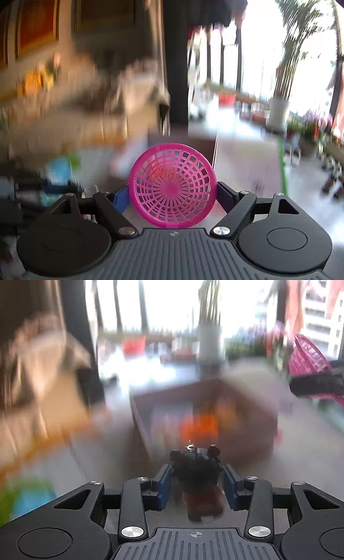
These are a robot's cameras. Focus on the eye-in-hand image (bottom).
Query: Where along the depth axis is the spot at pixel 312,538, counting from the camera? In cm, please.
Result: 4.8 centimetres
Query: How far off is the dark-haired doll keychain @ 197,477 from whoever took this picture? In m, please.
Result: 0.136 metres
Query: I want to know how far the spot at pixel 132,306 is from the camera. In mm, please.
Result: 3049 millimetres
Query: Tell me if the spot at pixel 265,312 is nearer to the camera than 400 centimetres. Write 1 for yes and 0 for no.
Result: 1
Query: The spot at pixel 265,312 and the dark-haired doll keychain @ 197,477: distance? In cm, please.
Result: 222.4 centimetres
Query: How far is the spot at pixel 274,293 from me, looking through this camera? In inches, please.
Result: 65.1 inches
